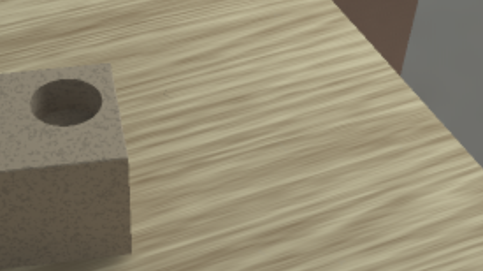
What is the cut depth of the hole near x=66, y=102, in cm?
1.5
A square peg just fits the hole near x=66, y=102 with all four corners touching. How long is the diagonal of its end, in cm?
2.8
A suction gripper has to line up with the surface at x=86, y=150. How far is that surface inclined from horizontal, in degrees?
0
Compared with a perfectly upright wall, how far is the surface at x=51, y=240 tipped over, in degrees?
0
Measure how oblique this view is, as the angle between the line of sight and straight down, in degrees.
48
